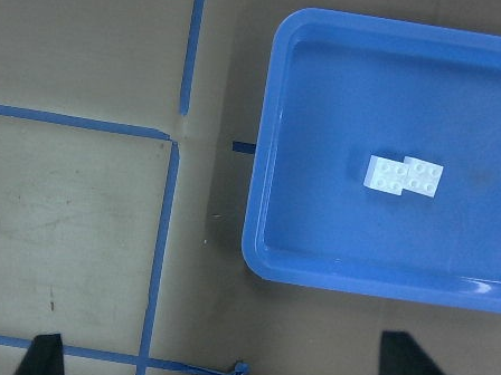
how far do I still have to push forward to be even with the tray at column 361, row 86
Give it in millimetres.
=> 369
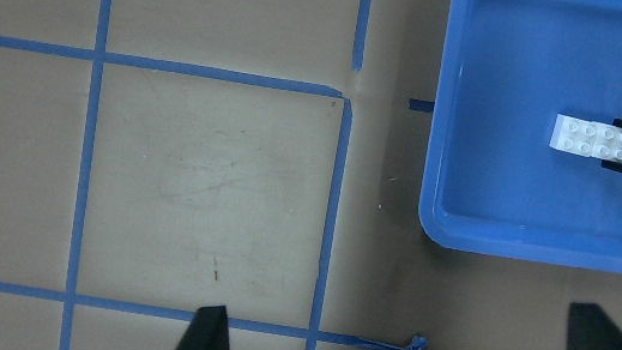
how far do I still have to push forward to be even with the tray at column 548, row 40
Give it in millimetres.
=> 369
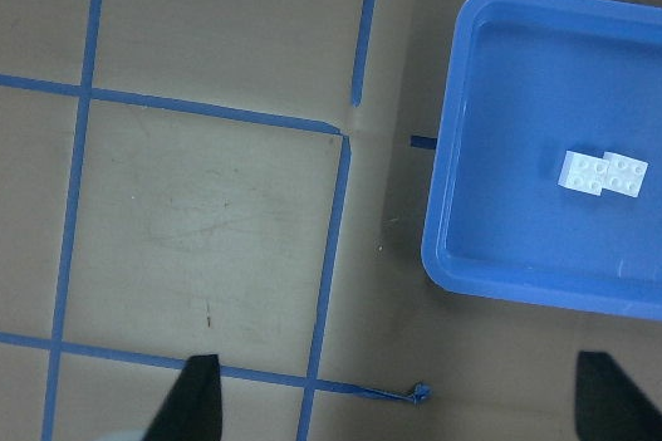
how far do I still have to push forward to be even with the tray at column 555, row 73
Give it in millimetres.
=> 369
